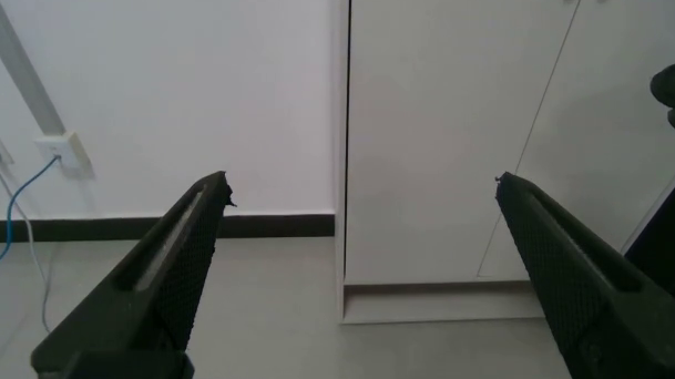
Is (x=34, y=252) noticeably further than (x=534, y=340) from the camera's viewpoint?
Yes

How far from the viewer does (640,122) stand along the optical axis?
1.322ft

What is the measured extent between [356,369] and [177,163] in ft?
1.560

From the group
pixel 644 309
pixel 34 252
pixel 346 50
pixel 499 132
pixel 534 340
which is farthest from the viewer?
pixel 34 252

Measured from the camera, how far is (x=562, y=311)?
0.308 feet

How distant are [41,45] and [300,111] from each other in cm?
40.2

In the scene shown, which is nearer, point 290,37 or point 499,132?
point 499,132

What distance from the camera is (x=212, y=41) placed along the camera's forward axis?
0.560 meters

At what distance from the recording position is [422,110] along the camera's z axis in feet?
1.273

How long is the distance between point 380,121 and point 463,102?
0.089 metres

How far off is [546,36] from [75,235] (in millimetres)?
873

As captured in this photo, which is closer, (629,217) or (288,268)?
(629,217)

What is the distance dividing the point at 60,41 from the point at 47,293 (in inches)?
17.78

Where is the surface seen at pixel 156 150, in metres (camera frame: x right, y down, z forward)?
(-0.325, -0.071, 0.656)

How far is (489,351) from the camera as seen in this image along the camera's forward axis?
593 mm

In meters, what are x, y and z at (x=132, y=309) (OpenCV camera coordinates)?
(-0.042, 0.025, 0.074)

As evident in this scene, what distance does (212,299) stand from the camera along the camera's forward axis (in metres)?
0.660

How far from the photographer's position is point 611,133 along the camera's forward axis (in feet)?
1.347

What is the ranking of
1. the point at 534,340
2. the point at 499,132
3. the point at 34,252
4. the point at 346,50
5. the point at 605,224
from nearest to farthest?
the point at 346,50, the point at 499,132, the point at 605,224, the point at 534,340, the point at 34,252

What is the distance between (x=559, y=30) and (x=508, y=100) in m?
0.075

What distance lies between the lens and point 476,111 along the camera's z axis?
0.393 m

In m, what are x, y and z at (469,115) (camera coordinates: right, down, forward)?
(0.143, -0.080, 0.395)

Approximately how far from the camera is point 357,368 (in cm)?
56.9
